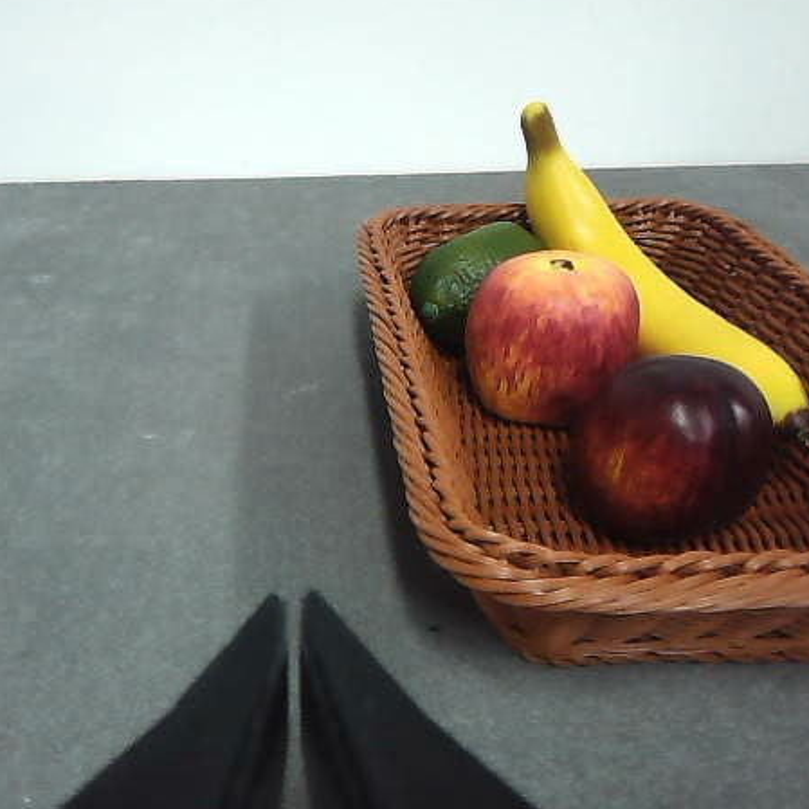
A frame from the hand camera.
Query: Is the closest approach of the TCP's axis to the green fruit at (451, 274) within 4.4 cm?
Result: no
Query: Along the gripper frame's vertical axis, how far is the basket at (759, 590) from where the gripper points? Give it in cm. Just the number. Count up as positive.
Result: -3.9
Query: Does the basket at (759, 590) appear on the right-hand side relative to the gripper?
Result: yes
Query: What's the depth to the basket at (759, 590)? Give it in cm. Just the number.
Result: 20.3
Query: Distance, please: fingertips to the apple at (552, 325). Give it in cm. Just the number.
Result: 22.9
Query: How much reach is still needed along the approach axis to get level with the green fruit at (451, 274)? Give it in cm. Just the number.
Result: 28.1
